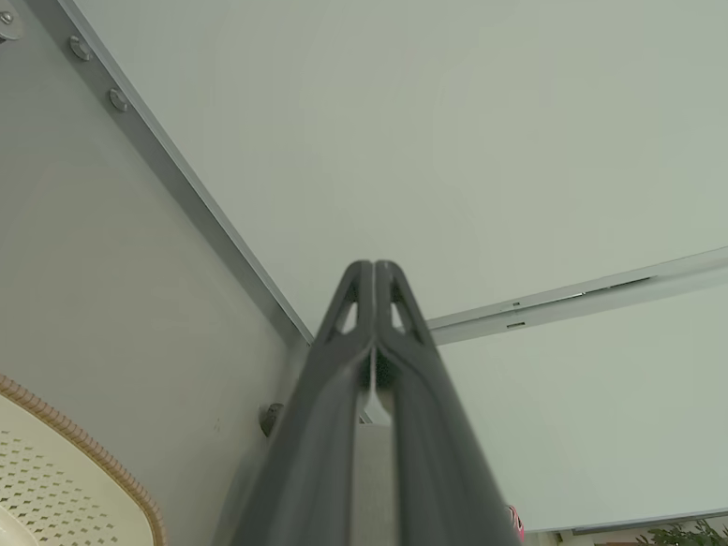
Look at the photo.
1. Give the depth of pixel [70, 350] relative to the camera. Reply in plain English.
Relative to the camera, pixel [70, 350] sits at a depth of 0.522m.
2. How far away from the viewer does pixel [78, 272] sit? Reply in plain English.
The camera sees pixel [78, 272] at a depth of 0.557m.
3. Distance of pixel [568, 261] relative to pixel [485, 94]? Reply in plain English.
The straight-line distance between pixel [485, 94] and pixel [568, 261] is 0.328m.
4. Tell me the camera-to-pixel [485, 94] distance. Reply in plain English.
Pixel [485, 94] has a depth from the camera of 0.592m.
